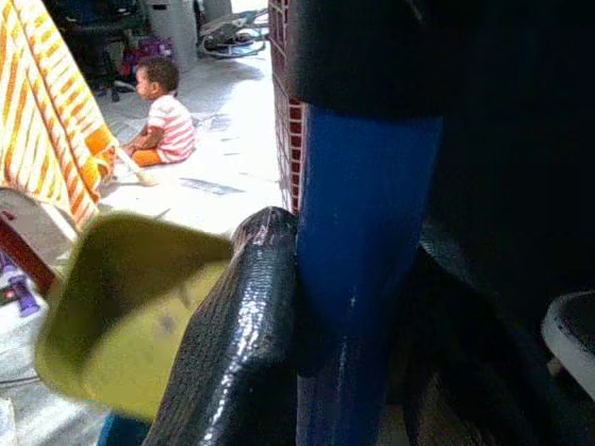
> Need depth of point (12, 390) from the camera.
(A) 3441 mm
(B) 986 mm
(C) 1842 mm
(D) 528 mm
(B) 986 mm
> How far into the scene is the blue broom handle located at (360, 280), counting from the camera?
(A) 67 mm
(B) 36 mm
(A) 67 mm
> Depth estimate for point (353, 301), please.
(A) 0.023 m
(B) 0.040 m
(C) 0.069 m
(C) 0.069 m
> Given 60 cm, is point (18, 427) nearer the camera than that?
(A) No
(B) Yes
(A) No
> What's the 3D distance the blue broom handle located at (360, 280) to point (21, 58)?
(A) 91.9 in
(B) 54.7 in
(B) 54.7 in
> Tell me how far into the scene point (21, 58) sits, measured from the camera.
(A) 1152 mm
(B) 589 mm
(A) 1152 mm
